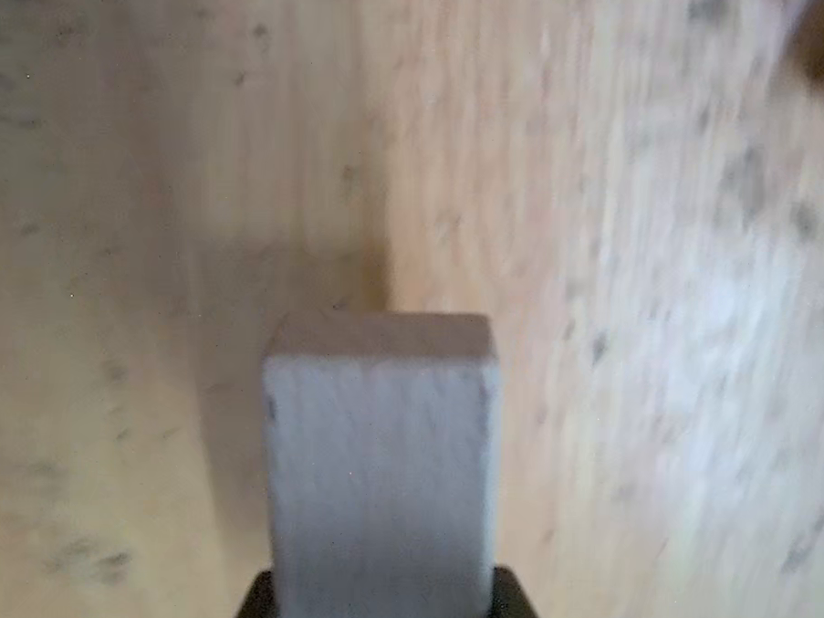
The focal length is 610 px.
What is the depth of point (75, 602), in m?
0.154
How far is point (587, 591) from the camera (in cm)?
13.6
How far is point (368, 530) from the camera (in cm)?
7.4
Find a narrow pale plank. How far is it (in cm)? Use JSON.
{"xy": [377, 386], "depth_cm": 6.8}
